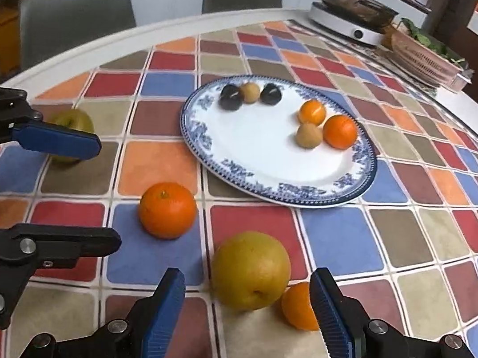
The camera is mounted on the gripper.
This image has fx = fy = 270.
The yellow pear at (251, 270) has a width of 47 mm.
Checking the blue-rimmed white plate at (265, 170) against the pot at (354, 14), the one with less depth is the blue-rimmed white plate.
